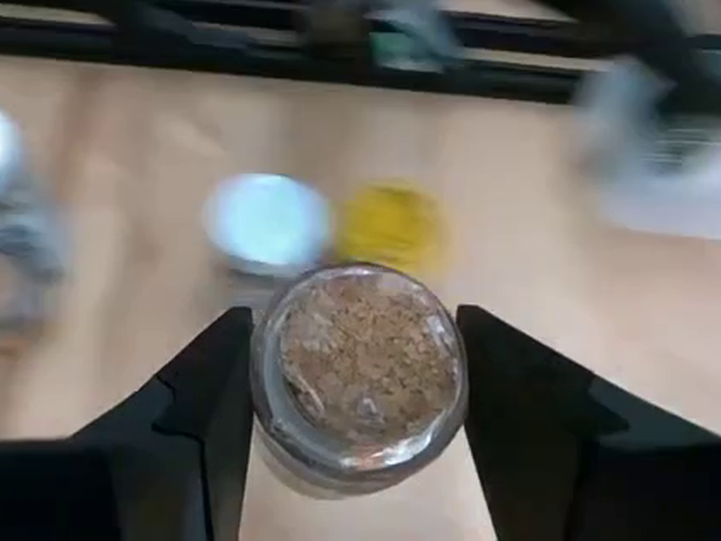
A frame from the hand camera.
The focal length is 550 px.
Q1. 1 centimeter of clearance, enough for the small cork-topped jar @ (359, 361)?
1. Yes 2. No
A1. 2.

